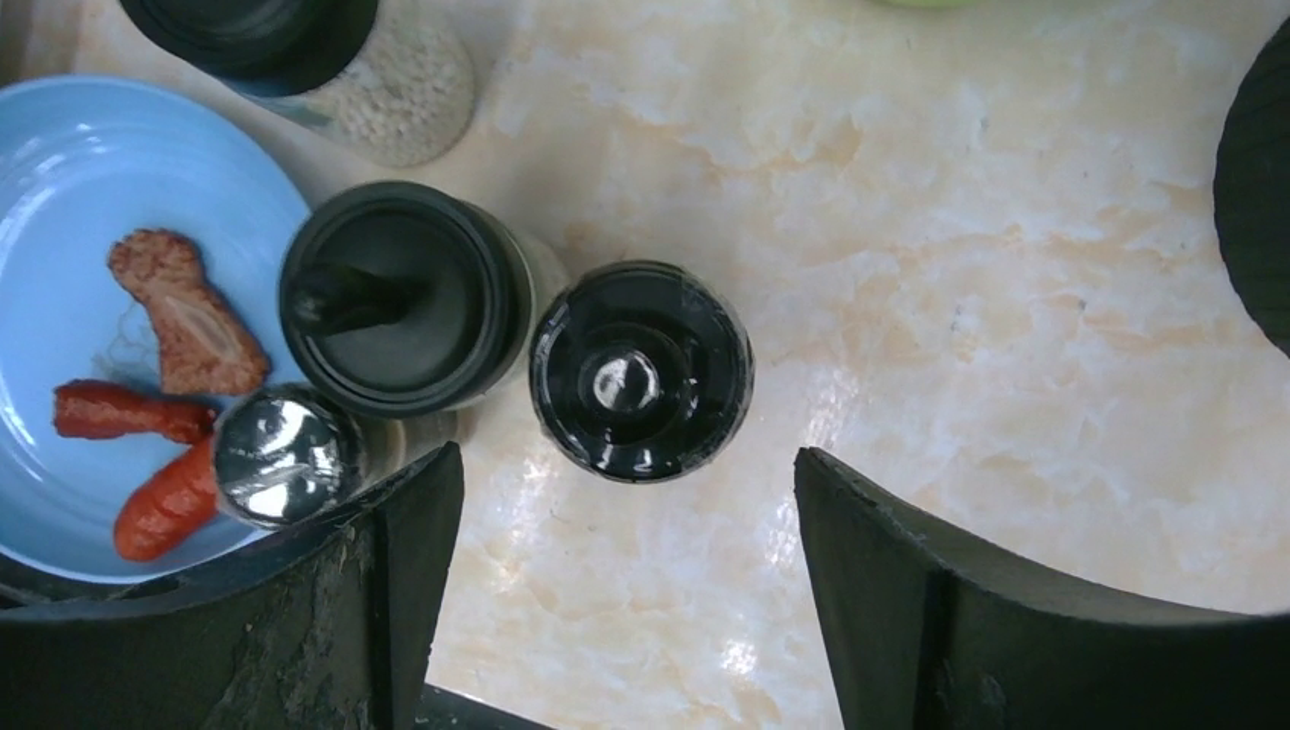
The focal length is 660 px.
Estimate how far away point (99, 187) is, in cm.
27.0
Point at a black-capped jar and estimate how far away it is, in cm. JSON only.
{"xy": [419, 288], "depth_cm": 16.4}
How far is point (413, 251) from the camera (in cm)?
16.4
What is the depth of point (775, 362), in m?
0.273
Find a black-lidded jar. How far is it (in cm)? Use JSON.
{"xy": [642, 349], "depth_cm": 15.1}
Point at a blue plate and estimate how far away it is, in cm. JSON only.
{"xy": [122, 158], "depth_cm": 26.6}
